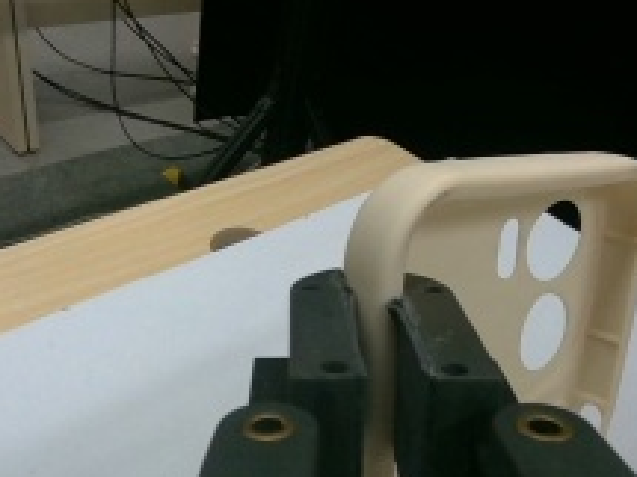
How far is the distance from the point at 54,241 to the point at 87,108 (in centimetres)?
161.5

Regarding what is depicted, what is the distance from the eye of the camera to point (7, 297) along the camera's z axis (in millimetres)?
415

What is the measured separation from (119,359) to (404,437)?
0.304 meters

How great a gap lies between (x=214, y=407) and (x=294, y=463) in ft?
0.975

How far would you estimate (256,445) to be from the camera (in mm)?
67

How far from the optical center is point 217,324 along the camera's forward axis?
1.307 feet

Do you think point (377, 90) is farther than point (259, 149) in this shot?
No

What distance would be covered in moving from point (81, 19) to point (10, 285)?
137.1 cm

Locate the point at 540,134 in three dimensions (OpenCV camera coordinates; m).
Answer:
(0.387, -0.180, 1.137)

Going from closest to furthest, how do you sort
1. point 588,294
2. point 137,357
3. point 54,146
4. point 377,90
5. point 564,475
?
point 564,475, point 588,294, point 137,357, point 377,90, point 54,146

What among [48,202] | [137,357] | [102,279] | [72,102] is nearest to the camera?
[137,357]

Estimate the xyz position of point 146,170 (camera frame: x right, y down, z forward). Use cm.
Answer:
(-46.2, -18.1, 174.0)

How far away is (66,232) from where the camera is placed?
478 millimetres

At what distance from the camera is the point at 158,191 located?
1675 millimetres

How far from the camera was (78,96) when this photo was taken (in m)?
1.955

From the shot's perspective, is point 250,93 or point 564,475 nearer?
point 564,475

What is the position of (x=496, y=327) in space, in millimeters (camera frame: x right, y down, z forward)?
(49, 25, 177)

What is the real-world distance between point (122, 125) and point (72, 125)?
0.458 ft

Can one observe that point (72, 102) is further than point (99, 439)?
Yes

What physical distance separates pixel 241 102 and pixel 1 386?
1351mm

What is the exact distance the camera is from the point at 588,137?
3.521ft

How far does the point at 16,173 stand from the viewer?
1.630m

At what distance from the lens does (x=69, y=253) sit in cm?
46.0
